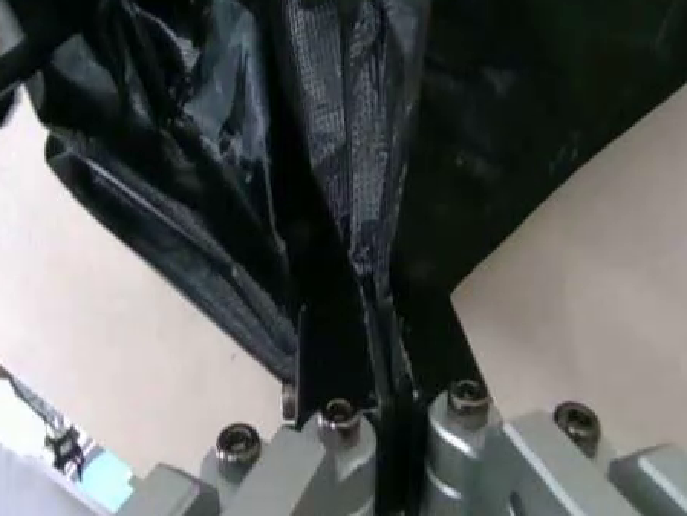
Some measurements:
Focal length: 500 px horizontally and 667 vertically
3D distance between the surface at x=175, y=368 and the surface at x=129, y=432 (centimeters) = 14.3
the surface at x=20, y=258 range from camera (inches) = 18.8
